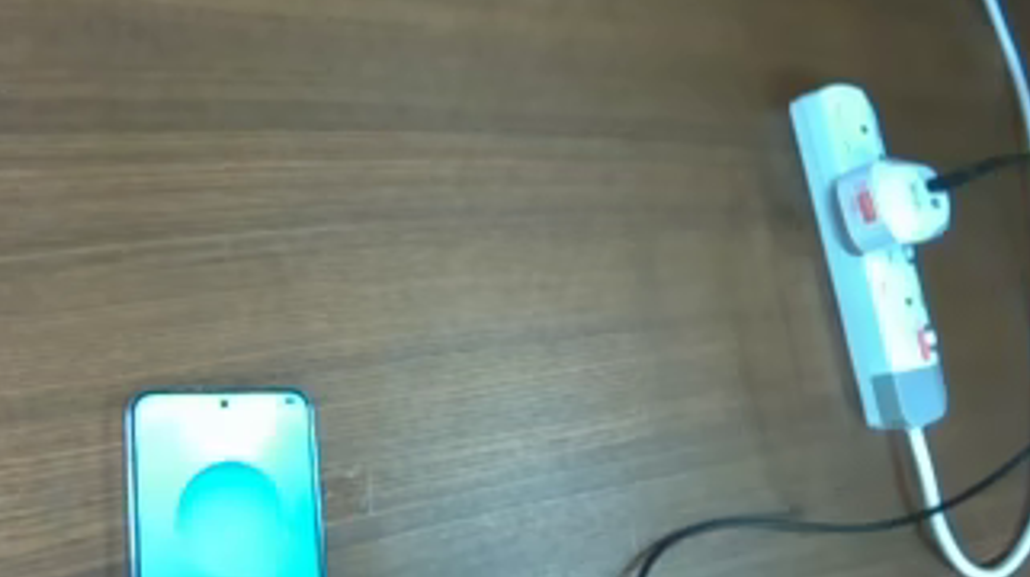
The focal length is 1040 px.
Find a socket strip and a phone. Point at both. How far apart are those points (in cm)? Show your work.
Socket strip: pixel (874, 280), depth ≈ 59.5 cm
Phone: pixel (226, 488), depth ≈ 36.8 cm
Difference in the image plane ≈ 33.6 cm
Depth difference = 59.5 - 36.8 = 22.7 cm
Distance = √(difference in the image plane² + depth difference²) = √(33.6² + 22.7²) = 40.5 cm
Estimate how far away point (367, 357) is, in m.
0.422
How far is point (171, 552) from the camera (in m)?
0.353
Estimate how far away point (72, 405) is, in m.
0.352
